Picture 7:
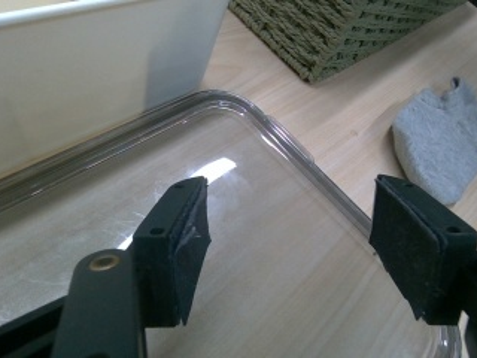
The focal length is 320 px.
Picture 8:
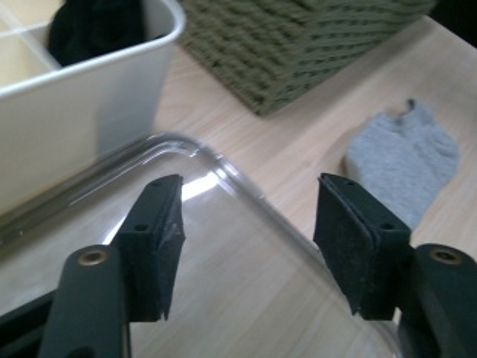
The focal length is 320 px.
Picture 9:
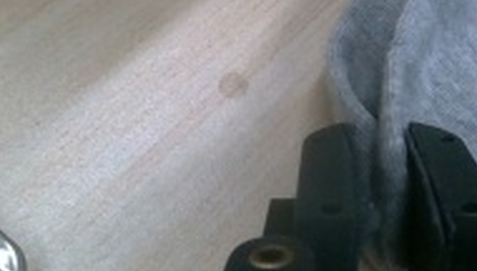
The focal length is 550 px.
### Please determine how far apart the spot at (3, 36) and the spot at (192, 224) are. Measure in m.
approximately 0.052 metres

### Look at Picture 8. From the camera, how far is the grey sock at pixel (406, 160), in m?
approximately 0.272 metres

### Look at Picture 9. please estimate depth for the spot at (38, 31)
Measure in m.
approximately 0.117 metres

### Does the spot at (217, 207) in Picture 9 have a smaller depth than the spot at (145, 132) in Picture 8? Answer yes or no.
yes

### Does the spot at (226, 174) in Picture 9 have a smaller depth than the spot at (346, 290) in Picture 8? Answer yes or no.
no

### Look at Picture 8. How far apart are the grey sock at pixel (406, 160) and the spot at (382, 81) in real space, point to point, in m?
approximately 0.107 metres

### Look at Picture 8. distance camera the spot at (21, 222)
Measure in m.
approximately 0.154 metres

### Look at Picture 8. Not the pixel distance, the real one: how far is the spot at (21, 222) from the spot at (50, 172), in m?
approximately 0.029 metres

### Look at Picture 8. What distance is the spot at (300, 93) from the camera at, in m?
approximately 0.273 metres

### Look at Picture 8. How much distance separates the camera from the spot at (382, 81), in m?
approximately 0.337 metres

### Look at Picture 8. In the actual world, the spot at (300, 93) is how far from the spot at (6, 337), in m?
approximately 0.255 metres

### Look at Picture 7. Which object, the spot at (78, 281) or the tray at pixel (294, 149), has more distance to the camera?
the tray at pixel (294, 149)

